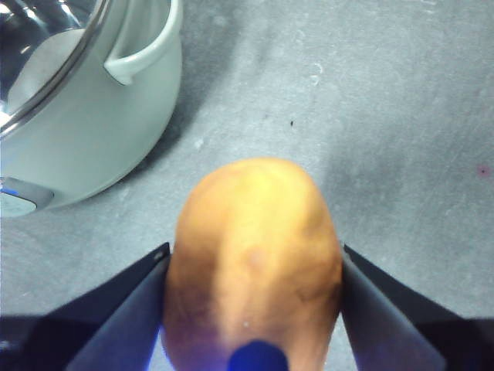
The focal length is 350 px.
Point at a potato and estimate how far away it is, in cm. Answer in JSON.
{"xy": [253, 255], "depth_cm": 9.0}
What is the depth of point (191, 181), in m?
0.31
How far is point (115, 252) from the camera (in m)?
0.31
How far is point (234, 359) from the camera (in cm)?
8.4
